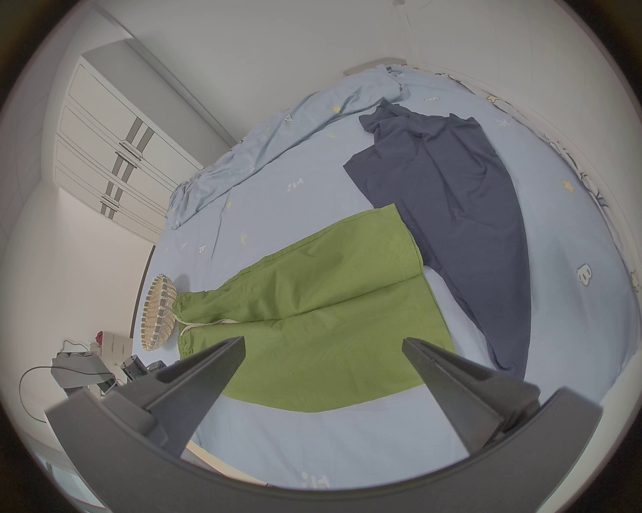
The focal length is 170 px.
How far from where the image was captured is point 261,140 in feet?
1.971

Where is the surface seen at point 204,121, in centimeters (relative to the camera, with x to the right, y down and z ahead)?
(-101.4, -118.6, 108.8)

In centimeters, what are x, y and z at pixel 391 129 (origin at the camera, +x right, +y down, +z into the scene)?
(16.8, -30.3, 33.9)

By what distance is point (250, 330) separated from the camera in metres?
0.254

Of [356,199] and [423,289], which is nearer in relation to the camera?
[423,289]

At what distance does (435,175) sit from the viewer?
0.875 feet

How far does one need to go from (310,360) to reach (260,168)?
635 mm

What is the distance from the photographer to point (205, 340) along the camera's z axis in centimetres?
28.3

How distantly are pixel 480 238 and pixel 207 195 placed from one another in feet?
3.116

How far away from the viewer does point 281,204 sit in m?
0.432

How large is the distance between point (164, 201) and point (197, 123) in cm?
76.3

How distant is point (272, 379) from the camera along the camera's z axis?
237mm

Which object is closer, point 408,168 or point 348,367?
point 348,367

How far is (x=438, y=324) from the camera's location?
185 millimetres

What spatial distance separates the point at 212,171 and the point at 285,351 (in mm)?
893

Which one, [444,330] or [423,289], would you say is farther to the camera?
[423,289]

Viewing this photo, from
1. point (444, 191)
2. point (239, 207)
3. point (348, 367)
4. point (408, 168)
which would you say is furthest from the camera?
point (239, 207)

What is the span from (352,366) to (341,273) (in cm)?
13.1

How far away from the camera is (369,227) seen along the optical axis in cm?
27.0

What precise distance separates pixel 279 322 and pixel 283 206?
28.5cm

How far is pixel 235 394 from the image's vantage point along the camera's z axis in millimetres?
235

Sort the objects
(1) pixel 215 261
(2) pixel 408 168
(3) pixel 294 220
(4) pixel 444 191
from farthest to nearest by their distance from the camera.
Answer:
(1) pixel 215 261
(3) pixel 294 220
(2) pixel 408 168
(4) pixel 444 191

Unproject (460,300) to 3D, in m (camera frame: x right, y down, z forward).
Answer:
(0.177, 0.054, 0.180)
